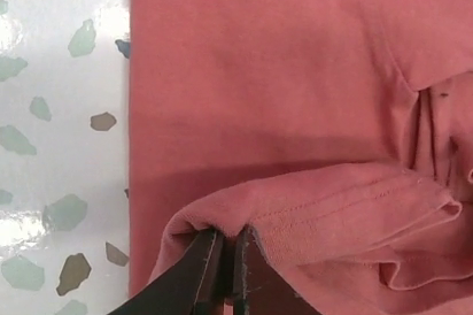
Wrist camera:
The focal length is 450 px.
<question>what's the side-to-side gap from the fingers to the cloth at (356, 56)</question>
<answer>Should be 55 mm right.</answer>
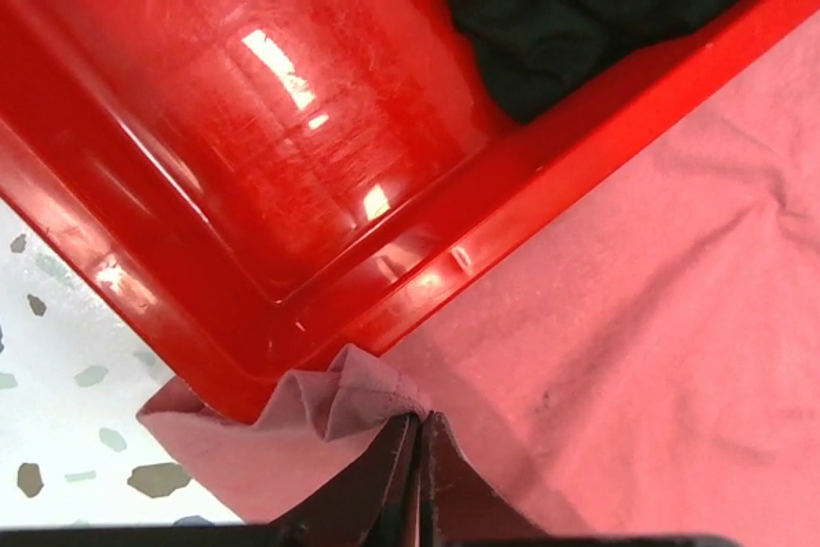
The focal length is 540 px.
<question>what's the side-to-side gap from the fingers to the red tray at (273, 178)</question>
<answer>Should be 56 mm left.</answer>
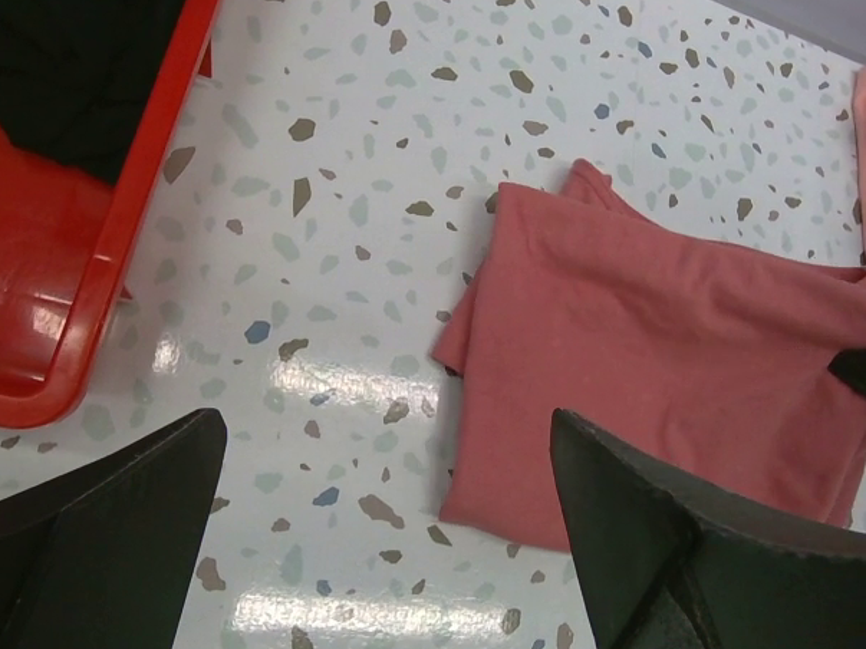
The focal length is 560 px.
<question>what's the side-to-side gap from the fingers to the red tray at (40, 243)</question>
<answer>Should be 192 mm left.</answer>
